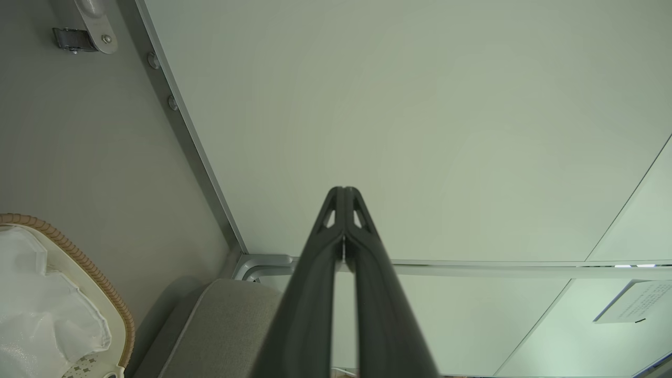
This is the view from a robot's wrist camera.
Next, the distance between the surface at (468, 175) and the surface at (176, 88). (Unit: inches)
approx. 29 inches
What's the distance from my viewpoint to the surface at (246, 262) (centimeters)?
approx. 91 centimeters
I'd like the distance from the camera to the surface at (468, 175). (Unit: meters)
approx. 0.65 meters
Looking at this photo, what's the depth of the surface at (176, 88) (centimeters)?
approx. 58 centimeters
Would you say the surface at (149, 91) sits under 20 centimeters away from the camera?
no
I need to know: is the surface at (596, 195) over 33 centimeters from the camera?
yes
